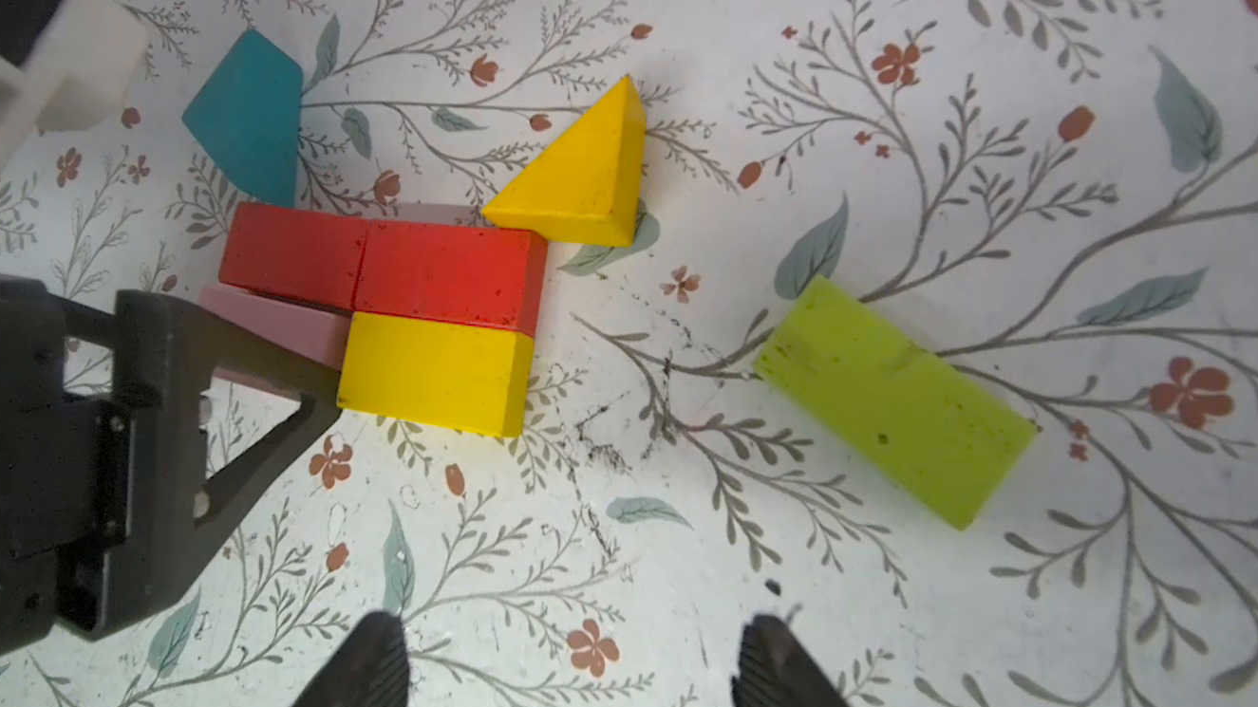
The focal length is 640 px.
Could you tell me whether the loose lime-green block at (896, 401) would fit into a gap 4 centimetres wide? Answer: Yes.
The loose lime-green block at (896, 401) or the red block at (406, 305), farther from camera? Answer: red block
